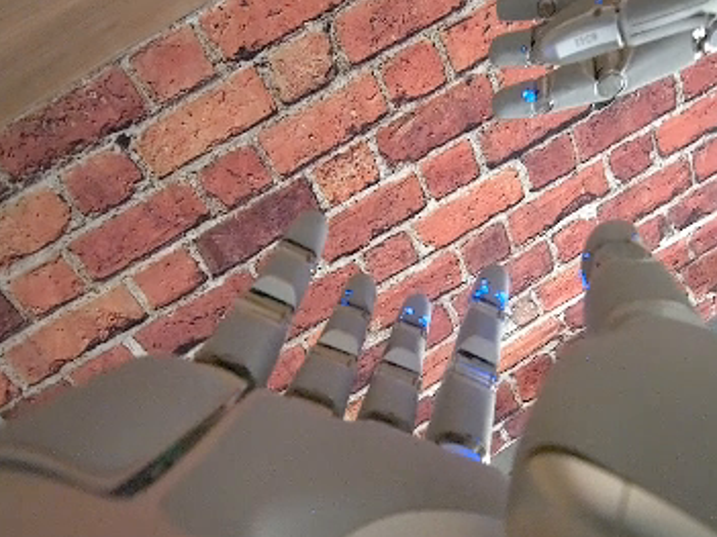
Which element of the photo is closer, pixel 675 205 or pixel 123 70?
pixel 123 70

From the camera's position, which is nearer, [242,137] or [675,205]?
[242,137]

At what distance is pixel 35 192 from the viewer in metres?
0.654

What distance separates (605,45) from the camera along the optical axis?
0.191 meters

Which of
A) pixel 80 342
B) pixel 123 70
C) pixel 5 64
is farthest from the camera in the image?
pixel 80 342

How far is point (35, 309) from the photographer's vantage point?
0.690 m

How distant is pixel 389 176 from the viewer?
2.250ft

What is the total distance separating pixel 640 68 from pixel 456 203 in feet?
1.687

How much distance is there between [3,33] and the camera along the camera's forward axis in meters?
0.434

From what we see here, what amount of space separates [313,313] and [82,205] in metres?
0.326

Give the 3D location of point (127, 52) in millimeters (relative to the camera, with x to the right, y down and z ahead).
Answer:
(-270, -236, 619)

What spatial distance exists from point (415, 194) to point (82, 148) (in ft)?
1.429

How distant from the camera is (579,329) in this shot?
794 millimetres

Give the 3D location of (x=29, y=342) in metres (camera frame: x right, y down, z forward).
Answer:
(-0.450, 0.100, 0.701)

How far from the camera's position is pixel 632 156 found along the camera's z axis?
71.6 centimetres

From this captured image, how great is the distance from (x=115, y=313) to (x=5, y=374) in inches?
6.72

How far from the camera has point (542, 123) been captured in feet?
2.251

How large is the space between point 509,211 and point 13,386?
0.772m

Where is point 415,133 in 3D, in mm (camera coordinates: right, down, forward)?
(88, -178, 673)

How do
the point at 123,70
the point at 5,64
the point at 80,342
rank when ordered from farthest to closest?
the point at 80,342, the point at 123,70, the point at 5,64

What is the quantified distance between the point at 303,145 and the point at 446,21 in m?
0.251

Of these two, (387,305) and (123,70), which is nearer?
(123,70)

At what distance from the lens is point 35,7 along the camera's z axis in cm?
42.5
